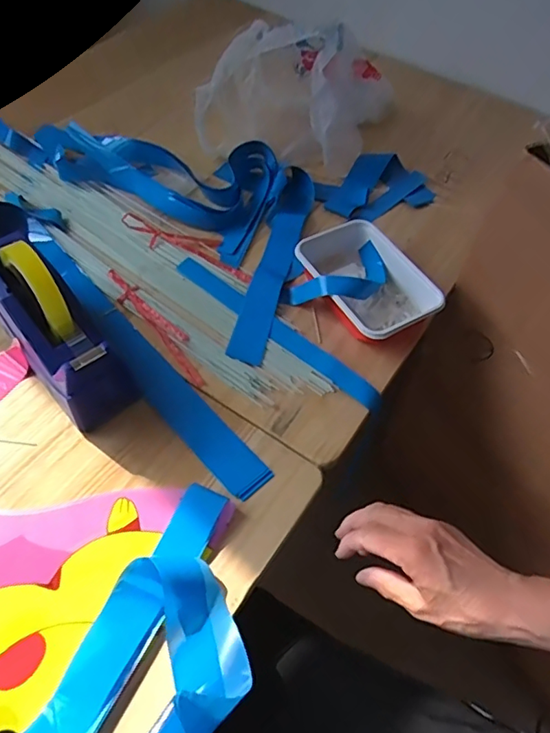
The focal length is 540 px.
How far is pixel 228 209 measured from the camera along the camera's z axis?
0.73m

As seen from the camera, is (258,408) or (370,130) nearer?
(258,408)

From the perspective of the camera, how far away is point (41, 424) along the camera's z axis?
54.4 centimetres

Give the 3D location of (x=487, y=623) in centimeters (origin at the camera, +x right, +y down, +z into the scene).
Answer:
(14.2, 17.1, 35.7)

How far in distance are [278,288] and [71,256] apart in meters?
0.26

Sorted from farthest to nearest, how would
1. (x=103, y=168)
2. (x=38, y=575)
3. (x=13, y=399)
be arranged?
1. (x=103, y=168)
2. (x=13, y=399)
3. (x=38, y=575)

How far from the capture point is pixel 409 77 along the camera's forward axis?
2.984 feet

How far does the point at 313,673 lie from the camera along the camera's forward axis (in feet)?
1.54

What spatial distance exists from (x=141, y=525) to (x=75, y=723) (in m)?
0.15

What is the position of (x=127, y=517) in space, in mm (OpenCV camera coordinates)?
(-136, 140, 495)

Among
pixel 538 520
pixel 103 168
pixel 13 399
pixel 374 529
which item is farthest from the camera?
pixel 103 168

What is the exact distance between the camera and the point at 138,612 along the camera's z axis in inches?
17.19

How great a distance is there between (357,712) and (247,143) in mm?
731

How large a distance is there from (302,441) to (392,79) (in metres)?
0.71

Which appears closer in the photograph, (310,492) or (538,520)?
(310,492)

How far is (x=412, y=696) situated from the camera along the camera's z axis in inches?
17.40

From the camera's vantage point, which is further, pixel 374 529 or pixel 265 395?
pixel 265 395

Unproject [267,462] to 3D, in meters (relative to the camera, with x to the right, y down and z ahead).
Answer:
(-0.007, 0.096, 0.536)

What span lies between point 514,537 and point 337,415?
1.156ft

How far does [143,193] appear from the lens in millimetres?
733

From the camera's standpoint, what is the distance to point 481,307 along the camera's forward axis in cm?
65.2

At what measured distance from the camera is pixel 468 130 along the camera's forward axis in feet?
2.97

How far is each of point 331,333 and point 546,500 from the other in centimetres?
34.0
